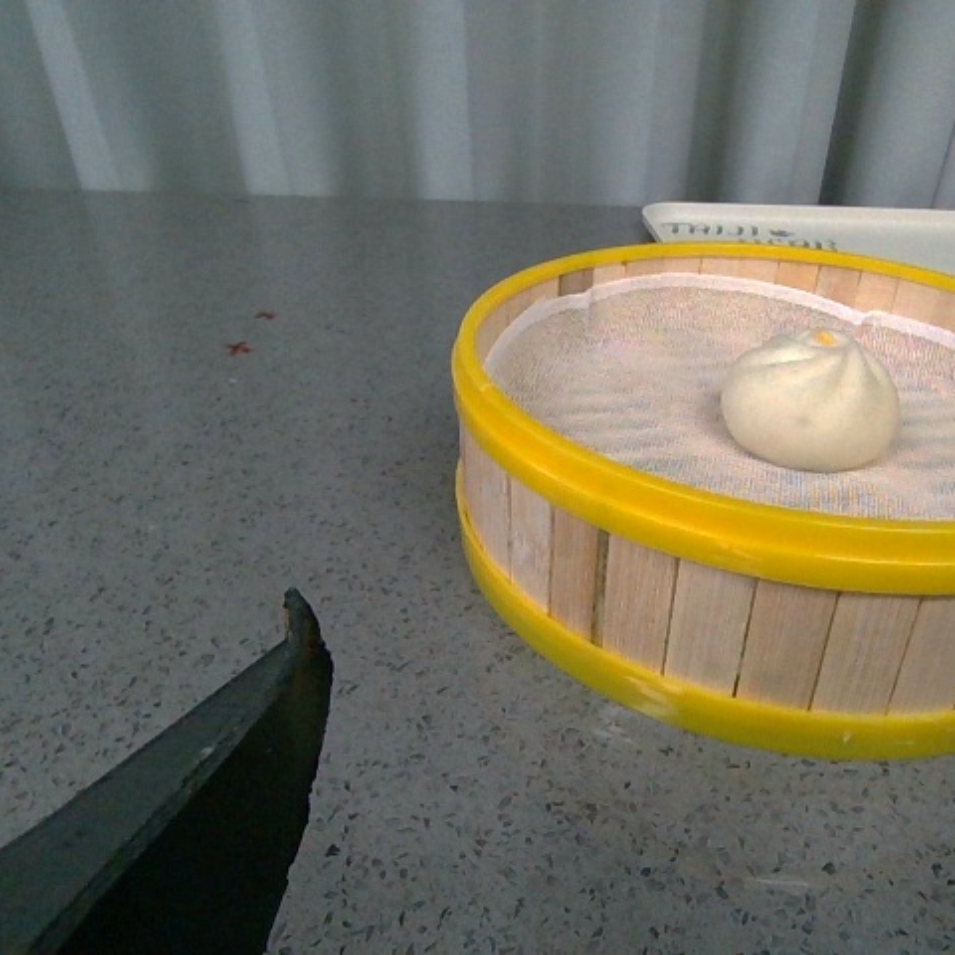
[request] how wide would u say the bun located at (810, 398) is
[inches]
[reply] The span of the bun located at (810, 398) from edge to edge is 2 inches.
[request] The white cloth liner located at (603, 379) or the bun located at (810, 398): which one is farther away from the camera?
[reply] Between the white cloth liner located at (603, 379) and the bun located at (810, 398), the object deeper in the scene is the white cloth liner.
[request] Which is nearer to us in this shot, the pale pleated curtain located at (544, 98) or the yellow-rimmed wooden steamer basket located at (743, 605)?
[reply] Comparing how far the pale pleated curtain located at (544, 98) and the yellow-rimmed wooden steamer basket located at (743, 605) are from the camera, the nearer is the yellow-rimmed wooden steamer basket.
